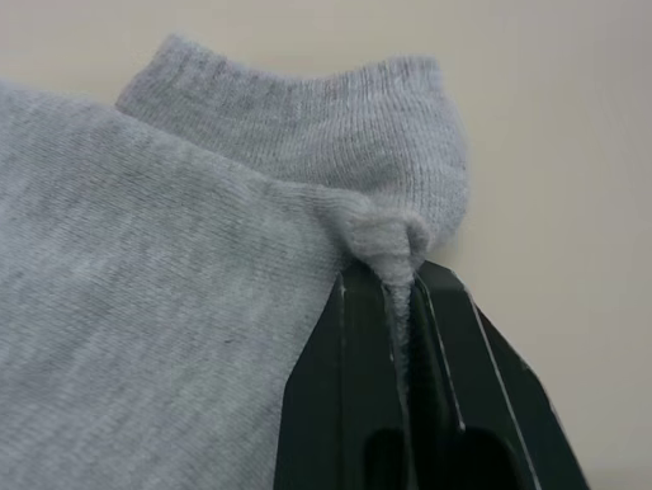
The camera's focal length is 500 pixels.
* **the spot at pixel (402, 83) depth value:** 10.5 cm
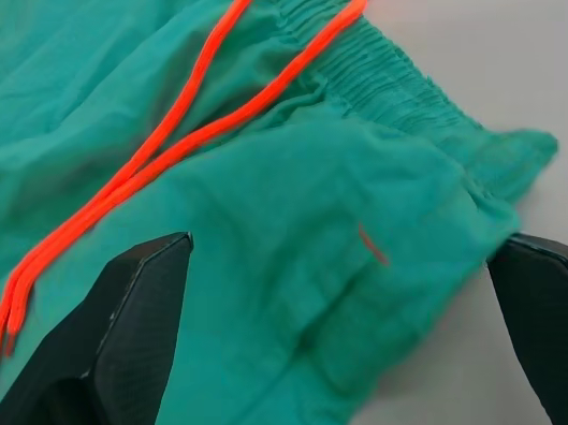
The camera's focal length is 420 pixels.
* **the spot at pixel (422, 275) depth value:** 9.0 cm
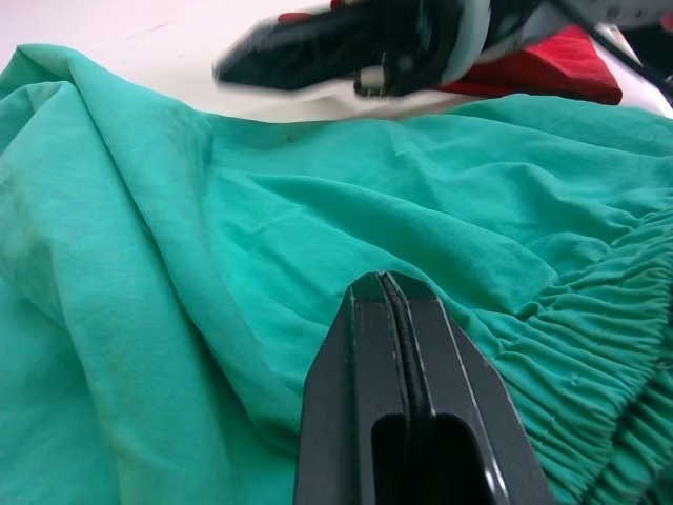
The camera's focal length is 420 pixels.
* **the spot at pixel (265, 199) depth value:** 14.0 cm
